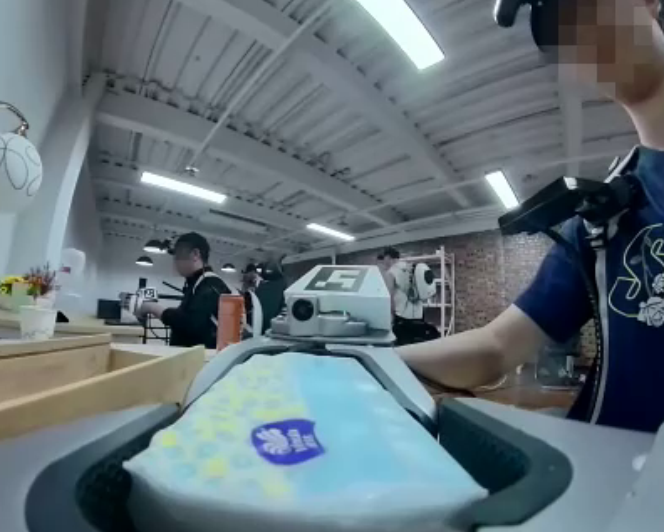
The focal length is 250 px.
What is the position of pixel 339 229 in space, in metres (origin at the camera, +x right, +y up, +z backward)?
(0.151, 0.727, -4.957)

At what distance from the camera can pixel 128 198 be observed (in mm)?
3859

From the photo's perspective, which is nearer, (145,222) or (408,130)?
(408,130)

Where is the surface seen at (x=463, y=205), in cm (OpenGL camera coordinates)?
(215.5, 100.9, -392.2)

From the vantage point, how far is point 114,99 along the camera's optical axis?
177.3cm

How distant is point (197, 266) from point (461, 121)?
2911 mm

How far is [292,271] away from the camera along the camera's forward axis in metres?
4.848

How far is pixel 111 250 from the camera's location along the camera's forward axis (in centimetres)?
408.7

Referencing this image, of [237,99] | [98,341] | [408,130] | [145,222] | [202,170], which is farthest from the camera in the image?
[145,222]

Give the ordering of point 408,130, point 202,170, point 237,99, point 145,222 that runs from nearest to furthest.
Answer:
point 237,99, point 408,130, point 202,170, point 145,222

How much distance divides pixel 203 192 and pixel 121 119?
1.319m

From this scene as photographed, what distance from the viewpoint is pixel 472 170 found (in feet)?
10.943

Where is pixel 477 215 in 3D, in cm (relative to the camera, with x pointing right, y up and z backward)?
(251.8, 90.0, -411.6)

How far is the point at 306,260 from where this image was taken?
4.921 m

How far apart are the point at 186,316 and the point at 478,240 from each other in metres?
4.475

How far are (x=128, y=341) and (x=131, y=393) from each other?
92.9cm

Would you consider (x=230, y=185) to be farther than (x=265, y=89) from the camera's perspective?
Yes

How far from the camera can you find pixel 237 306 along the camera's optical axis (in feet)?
1.726

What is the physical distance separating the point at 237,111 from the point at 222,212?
7.586 ft

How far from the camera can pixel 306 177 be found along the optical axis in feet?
11.215

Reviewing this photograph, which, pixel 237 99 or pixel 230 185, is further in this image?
pixel 230 185

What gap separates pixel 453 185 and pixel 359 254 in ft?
7.640

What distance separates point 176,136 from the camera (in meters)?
2.257
